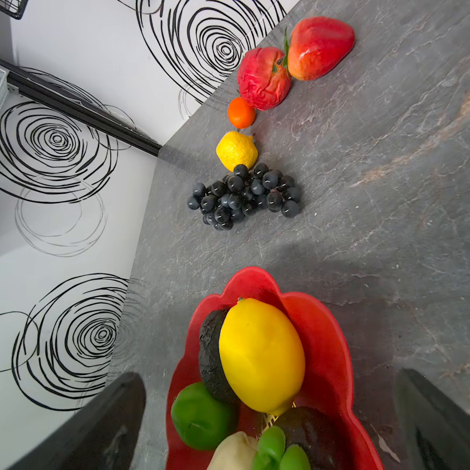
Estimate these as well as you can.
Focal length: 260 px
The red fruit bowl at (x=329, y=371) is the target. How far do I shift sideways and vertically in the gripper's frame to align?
Right 4.7cm, then down 9.4cm
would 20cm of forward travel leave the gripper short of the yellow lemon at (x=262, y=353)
No
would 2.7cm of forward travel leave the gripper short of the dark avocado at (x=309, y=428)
Yes
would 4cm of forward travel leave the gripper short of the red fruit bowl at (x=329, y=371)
Yes
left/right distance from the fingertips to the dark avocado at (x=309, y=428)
Right 2.6cm
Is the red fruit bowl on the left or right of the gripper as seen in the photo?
Right
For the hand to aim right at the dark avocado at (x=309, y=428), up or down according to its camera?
Down
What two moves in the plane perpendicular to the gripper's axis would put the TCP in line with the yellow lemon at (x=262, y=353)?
Left 0.6cm, then down 7.9cm
